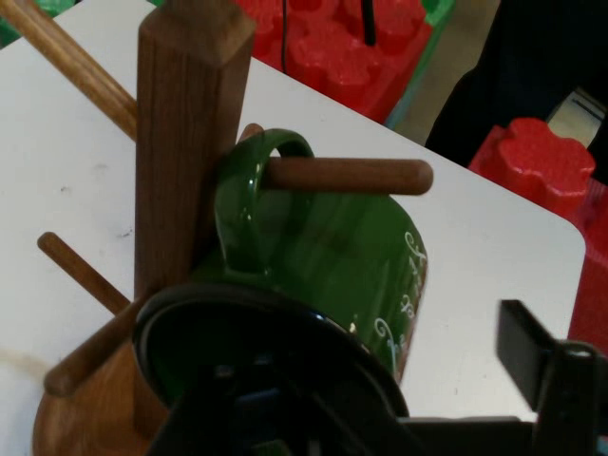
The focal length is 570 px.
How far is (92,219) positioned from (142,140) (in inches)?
13.06

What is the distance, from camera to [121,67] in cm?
59.6

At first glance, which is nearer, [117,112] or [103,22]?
[117,112]

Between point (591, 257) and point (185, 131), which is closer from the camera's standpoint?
point (185, 131)

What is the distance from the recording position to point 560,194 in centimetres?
69.9

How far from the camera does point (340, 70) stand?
2.542ft

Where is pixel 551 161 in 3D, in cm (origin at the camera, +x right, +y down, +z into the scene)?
(30.9, -8.3, 72.6)

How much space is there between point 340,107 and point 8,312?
0.389 metres

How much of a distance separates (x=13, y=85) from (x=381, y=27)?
0.522 metres

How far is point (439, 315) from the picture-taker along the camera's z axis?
1.624ft

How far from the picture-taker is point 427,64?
1141 millimetres

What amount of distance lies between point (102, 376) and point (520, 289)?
0.367 metres

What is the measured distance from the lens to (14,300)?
0.420m

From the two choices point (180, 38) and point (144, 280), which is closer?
point (180, 38)

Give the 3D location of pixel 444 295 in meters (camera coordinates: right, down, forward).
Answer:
(0.124, 0.061, 0.510)

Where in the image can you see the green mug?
(323,247)

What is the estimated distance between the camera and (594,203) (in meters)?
0.761

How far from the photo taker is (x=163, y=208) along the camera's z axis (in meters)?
0.188
